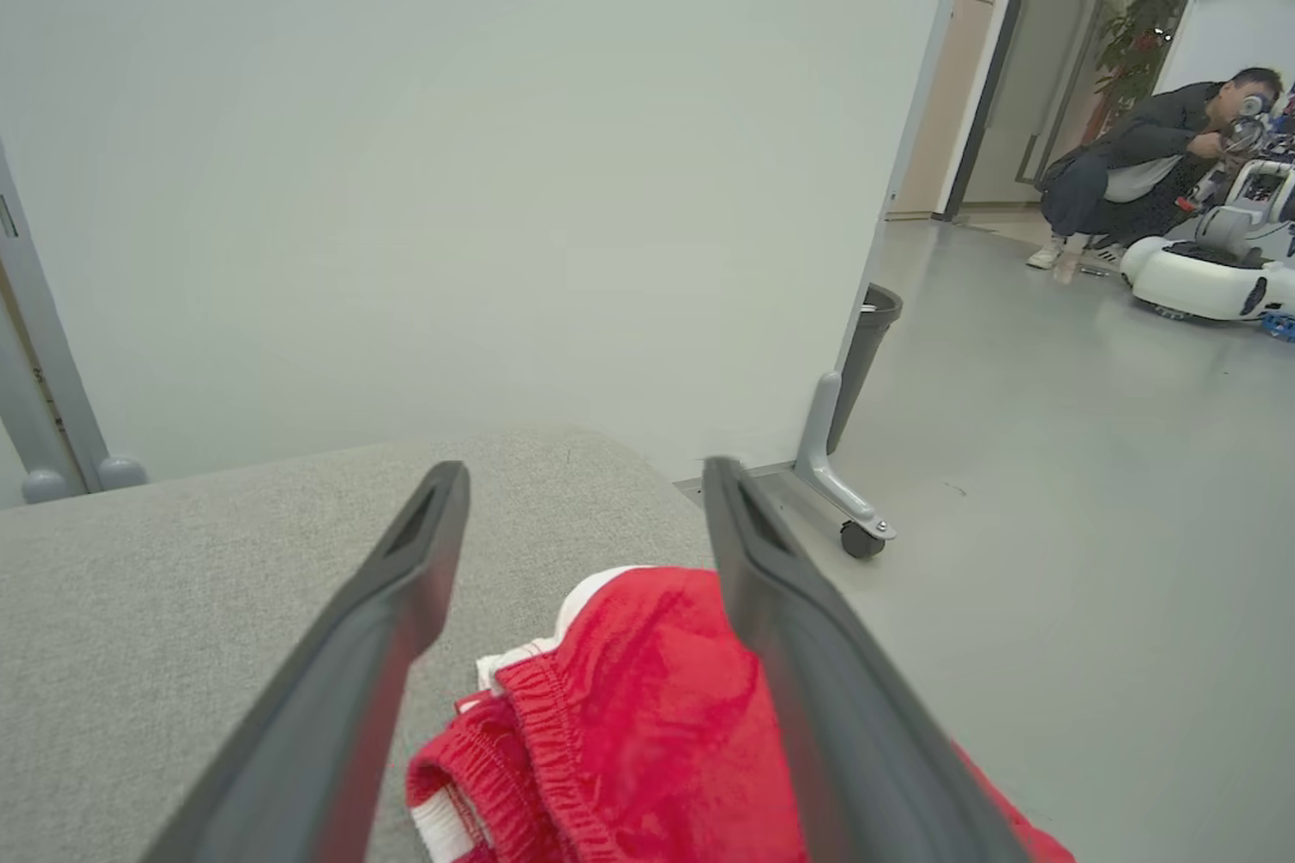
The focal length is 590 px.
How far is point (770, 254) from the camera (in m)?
0.812
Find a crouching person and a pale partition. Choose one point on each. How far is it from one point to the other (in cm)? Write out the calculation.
Crouching person: at (1119, 168), depth ≈ 246.3 cm
Pale partition: at (399, 216), depth ≈ 61.1 cm
Gap across the image ≈ 273.5 cm
Depth gap = 246.3 - 61.1 = 185.2 cm
Total distance = √(gap across the image² + depth gap²) = √(273.5² + 185.2²) = 330.3 cm
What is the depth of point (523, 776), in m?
0.193
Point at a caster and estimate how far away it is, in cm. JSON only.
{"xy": [854, 538], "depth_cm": 92.9}
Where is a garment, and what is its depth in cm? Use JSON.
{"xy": [640, 720], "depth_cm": 20.4}
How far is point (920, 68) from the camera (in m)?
0.753
